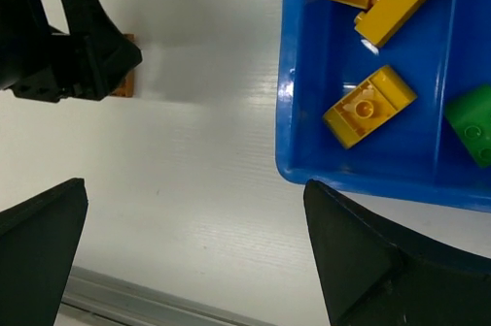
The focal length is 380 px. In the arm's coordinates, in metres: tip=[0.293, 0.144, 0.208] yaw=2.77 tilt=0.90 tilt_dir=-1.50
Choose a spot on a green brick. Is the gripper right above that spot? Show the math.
Green brick: pixel (479, 115)
Where the gripper would land: (280, 157)
Gap right in the image ≈ 0.112 m
Gap up in the image ≈ 0.026 m
Image right, in the arm's axes = (cos(yaw), sin(yaw)) = (cos(2.77), sin(2.77)) = (-0.932, 0.363)
Image up, in the arm's axes = (-sin(yaw), cos(yaw)) = (-0.363, -0.932)
Move = gap right × image right + gap up × image up = 0.112 × (-0.932, 0.363) + 0.026 × (-0.363, -0.932) = (-0.114, 0.016) m
Target = tip + move = (0.293, 0.144) + (-0.114, 0.016) = (0.179, 0.160) m
Distance to move = √((-0.114)² + 0.016²) = 0.115 m
Lined up (within 0.02 m)? 0.115 ≥ 0.02, so no
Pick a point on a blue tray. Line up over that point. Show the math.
Blue tray: pixel (451, 49)
Where the gripper would land: (280, 157)
Gap right in the image ≈ 0.096 m
Gap up in the image ≈ 0.072 m
Image right, in the arm's axes = (cos(yaw), sin(yaw)) = (cos(2.77), sin(2.77)) = (-0.932, 0.363)
Image up, in the arm's axes = (-sin(yaw), cos(yaw)) = (-0.363, -0.932)
Move = gap right × image right + gap up × image up = 0.096 × (-0.932, 0.363) + 0.072 × (-0.363, -0.932) = (-0.116, -0.032) m
Target = tip + move = (0.293, 0.144) + (-0.116, -0.032) = (0.177, 0.112) m
Distance to move = √((-0.116)² + (-0.032)²) = 0.120 m
Lined up already (within 0.02 m)? 0.120 ≥ 0.02, so no
